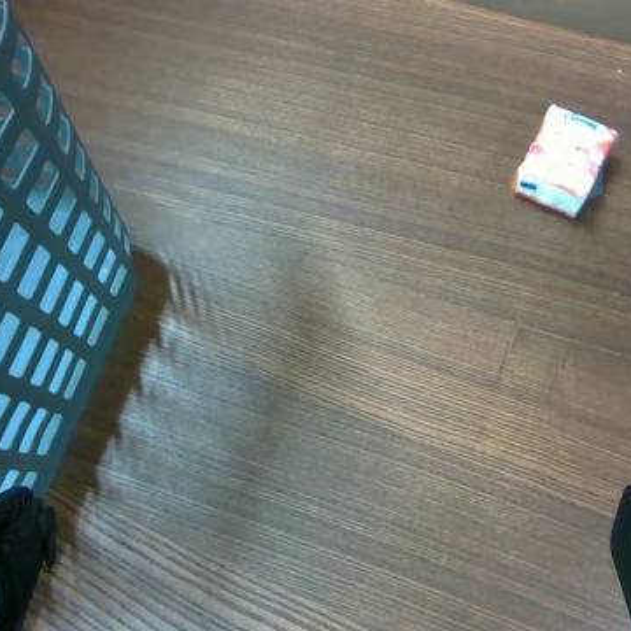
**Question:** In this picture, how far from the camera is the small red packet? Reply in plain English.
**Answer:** The small red packet lies at roughly 16.0 inches from the camera.

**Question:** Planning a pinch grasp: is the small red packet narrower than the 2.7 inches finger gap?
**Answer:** Yep.

